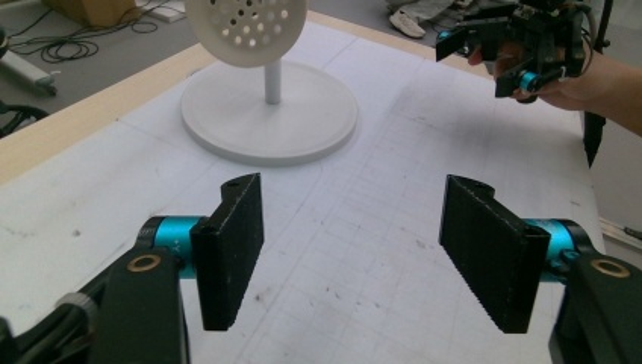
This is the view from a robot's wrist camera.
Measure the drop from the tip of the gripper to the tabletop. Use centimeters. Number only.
15.0
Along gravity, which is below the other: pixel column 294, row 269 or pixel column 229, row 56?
pixel column 294, row 269
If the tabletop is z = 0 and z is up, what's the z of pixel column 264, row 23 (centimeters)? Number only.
12.2
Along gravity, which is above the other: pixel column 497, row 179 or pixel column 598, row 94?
pixel column 598, row 94
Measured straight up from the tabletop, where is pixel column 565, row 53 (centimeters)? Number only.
12.4
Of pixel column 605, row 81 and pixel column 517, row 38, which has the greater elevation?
pixel column 517, row 38
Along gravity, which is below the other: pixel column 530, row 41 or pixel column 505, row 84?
pixel column 505, row 84
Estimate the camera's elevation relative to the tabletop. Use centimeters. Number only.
23.6
